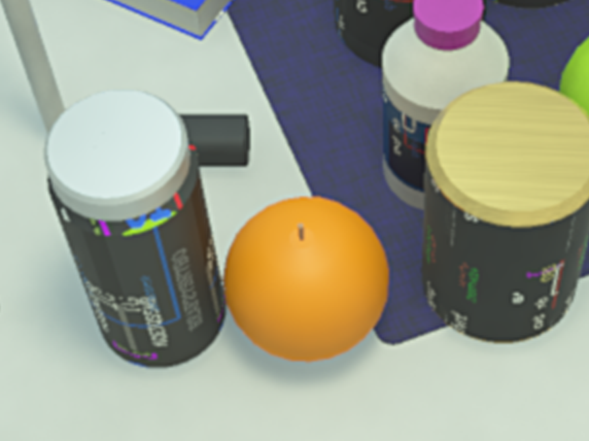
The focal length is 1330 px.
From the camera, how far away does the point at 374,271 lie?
586mm

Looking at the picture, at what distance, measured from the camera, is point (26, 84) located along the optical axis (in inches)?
28.72

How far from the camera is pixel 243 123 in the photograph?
677 millimetres

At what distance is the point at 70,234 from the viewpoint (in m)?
0.540

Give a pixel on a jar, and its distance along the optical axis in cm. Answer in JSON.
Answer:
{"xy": [137, 226], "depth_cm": 52.5}

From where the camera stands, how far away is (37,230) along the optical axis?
0.676 meters
